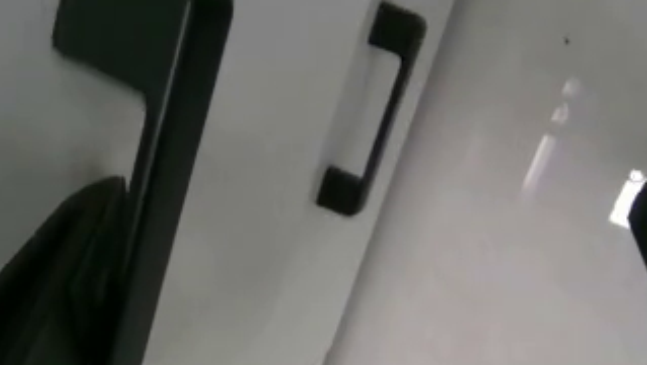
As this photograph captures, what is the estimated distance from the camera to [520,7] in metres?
0.491

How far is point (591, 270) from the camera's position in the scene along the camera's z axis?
478 mm

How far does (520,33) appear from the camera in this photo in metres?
0.493

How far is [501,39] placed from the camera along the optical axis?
0.499 meters

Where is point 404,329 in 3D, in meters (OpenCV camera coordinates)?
(0.068, 0.124, 0.542)

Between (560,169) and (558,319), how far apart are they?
0.372 ft

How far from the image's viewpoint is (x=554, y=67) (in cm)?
48.5

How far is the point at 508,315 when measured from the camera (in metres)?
0.508

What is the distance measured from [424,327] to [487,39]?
0.233 m

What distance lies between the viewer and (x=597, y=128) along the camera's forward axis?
47.4cm

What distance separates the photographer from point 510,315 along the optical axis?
50.7cm

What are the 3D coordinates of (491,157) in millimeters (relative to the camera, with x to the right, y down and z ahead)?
(130, -18, 509)

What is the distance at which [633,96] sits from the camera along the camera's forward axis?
18.23 inches

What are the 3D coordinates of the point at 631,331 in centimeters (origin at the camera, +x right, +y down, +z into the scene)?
(22.3, 10.8, 46.3)

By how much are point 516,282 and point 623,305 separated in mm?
79
